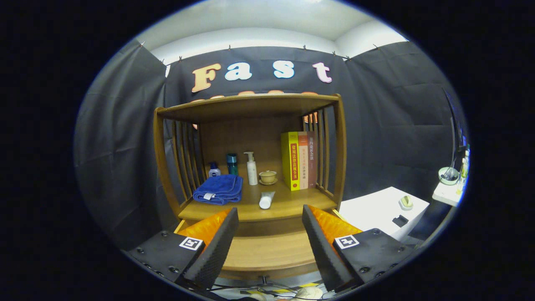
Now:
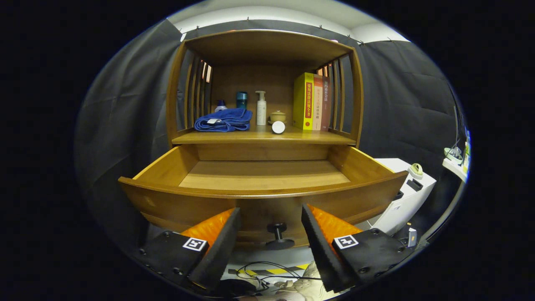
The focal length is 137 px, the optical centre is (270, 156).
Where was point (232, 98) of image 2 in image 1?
[223, 159]
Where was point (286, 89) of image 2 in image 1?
[274, 143]
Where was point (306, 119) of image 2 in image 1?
[293, 181]
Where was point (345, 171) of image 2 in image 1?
hidden
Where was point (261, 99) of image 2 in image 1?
[250, 160]
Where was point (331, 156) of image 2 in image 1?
hidden
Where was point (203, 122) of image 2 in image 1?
[200, 197]
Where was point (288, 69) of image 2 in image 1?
[273, 120]
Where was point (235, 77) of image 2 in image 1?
[222, 135]
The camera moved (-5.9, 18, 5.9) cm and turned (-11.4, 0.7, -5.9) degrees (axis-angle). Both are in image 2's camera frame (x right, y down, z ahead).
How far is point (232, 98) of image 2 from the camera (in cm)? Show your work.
Same point in image 1: (223, 159)
Lens distortion: too large to triangulate
Depth by eye ≈ 60.6 cm
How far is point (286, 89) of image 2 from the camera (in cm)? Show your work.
Same point in image 1: (274, 143)
Lens distortion: too large to triangulate
Depth by eye ≈ 61.0 cm
